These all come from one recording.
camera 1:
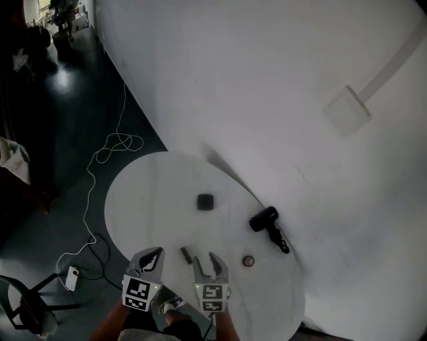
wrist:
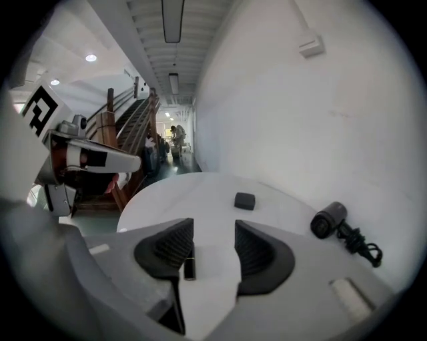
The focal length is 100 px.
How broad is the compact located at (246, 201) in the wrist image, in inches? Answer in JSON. {"estimate_in": 2.5}
